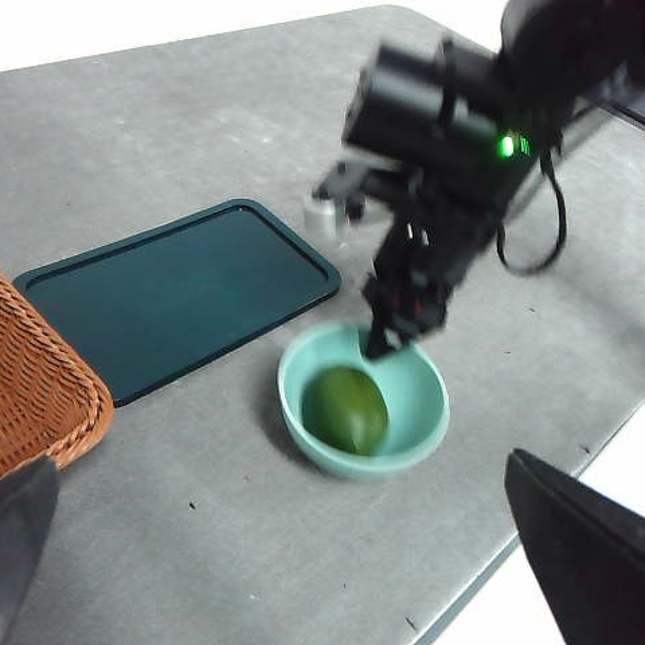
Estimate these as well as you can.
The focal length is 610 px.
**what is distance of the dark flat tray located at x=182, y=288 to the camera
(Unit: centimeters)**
55.3 cm

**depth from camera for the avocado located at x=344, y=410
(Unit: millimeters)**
434 mm

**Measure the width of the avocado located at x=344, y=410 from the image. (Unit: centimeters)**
6.7 cm

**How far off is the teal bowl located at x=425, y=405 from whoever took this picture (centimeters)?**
45.0 cm

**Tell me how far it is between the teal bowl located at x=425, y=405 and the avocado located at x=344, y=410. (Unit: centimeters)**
6.3 cm

